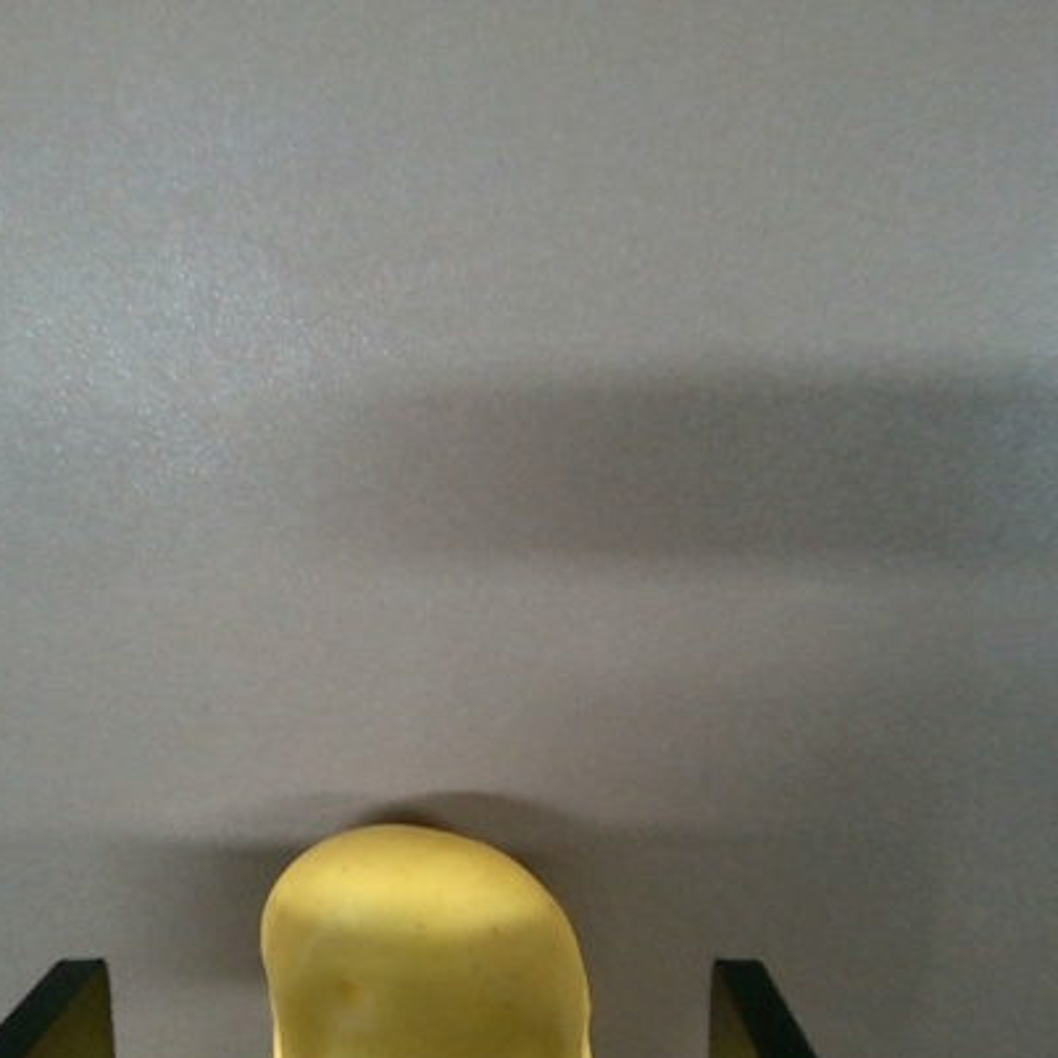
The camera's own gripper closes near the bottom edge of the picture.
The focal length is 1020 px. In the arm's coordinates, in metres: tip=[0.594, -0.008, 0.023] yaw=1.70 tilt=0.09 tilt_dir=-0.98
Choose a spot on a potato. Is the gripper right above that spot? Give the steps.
Potato: pixel (430, 1054)
Going straight down, the gripper lands at: (412, 1028)
Offset right in the image ≈ 0.004 m
Offset up in the image ≈ 0.002 m
Image right, in the arm's axes = (cos(yaw), sin(yaw)) = (cos(1.70), sin(1.70)) = (-0.129, 0.992)
Image up, in the arm's axes = (-sin(yaw), cos(yaw)) = (-0.992, -0.129)
Move = offset right × image right + offset up × image up = 0.004 × (-0.129, 0.992) + 0.002 × (-0.992, -0.129) = (-0.003, 0.004) m
Goal = tip + move = (0.594, -0.008) + (-0.003, 0.004) = (0.591, -0.004) m
Length of the move = √((-0.003)² + 0.004²) = 0.005 m
Lined up (within 0.02 m)? 0.005 < 0.02, so yes
